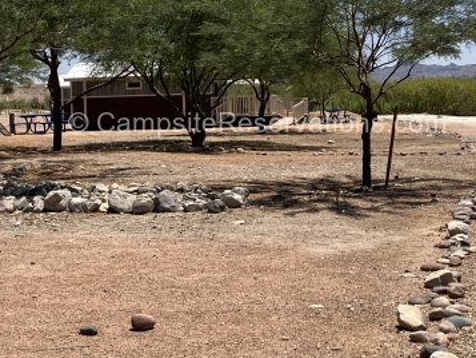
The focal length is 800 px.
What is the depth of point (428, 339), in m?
5.305
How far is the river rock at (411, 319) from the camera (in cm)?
563.7
